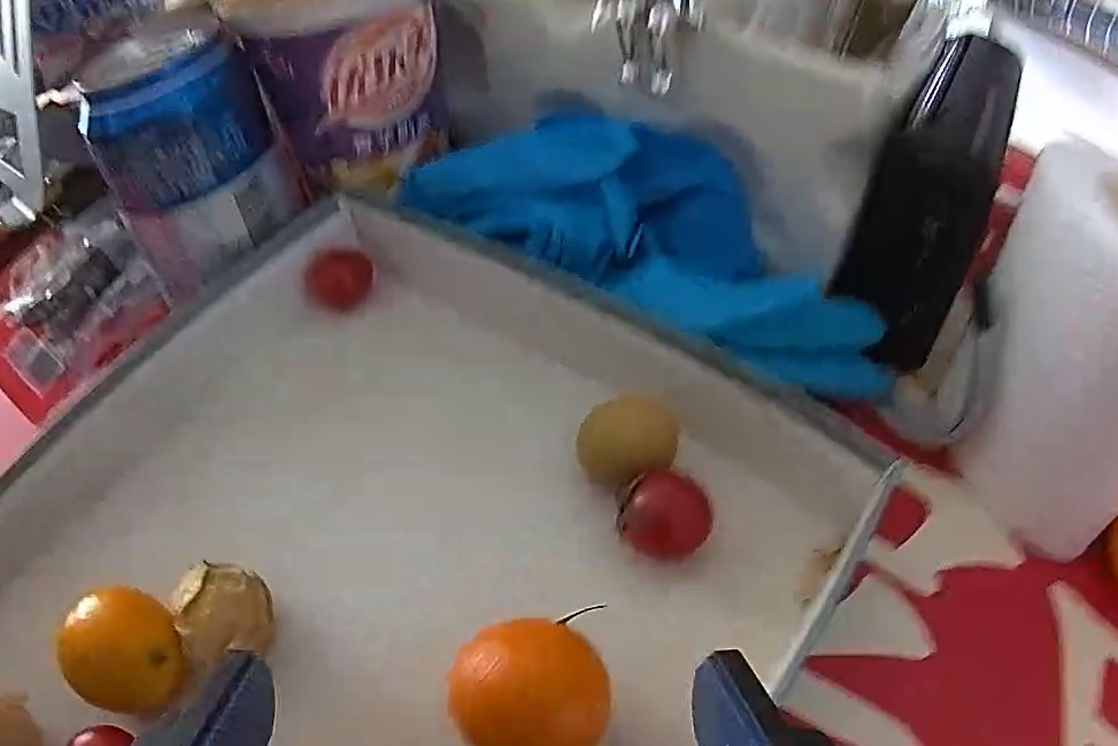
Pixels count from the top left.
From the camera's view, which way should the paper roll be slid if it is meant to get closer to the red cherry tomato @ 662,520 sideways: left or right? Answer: Left
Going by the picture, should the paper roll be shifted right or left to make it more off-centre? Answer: Right
